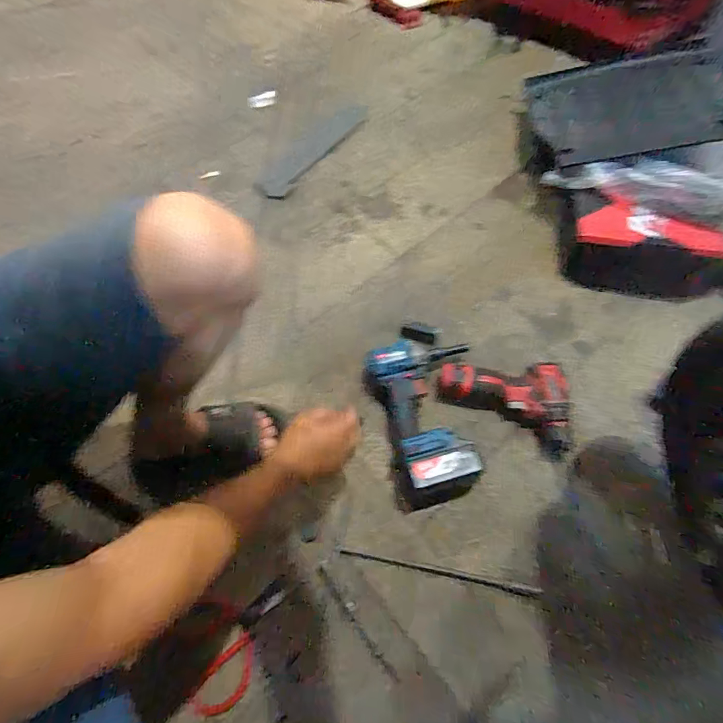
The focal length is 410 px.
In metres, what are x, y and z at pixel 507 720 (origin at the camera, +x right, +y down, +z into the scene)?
(0.172, 0.421, 0.484)

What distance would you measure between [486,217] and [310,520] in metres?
0.700

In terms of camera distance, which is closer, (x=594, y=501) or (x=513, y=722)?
(x=513, y=722)

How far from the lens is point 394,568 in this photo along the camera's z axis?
57.4 centimetres

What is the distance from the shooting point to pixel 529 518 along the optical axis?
1.966 feet

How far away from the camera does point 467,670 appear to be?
51.9cm

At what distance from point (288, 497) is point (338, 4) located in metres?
1.581

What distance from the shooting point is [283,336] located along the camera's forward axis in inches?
31.26

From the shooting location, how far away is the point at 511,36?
1.271 m

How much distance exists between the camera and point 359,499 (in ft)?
2.069

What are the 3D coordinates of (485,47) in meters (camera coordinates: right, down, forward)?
(0.365, -0.929, 1.221)

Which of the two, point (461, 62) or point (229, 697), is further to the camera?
point (461, 62)

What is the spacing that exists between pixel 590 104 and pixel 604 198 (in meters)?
0.325

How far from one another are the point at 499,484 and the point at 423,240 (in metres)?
0.521

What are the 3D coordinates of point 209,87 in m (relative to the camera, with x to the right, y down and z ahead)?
(-0.433, -0.780, 1.177)

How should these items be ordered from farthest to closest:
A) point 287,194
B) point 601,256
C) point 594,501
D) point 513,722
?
1. point 287,194
2. point 601,256
3. point 594,501
4. point 513,722

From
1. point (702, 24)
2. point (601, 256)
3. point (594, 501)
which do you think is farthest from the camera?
point (702, 24)

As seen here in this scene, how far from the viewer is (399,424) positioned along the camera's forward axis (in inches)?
26.25

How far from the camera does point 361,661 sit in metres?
0.531

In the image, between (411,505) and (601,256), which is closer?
(411,505)

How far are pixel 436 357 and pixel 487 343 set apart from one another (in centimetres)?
12.6

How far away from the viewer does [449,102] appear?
109.4 cm

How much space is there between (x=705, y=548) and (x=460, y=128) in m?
0.999
